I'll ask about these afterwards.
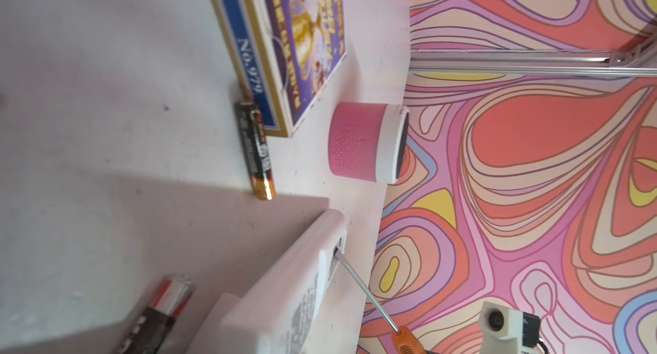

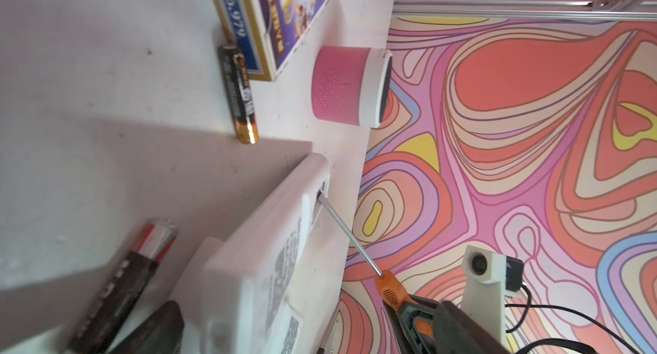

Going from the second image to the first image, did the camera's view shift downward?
no
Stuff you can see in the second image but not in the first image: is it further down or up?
down
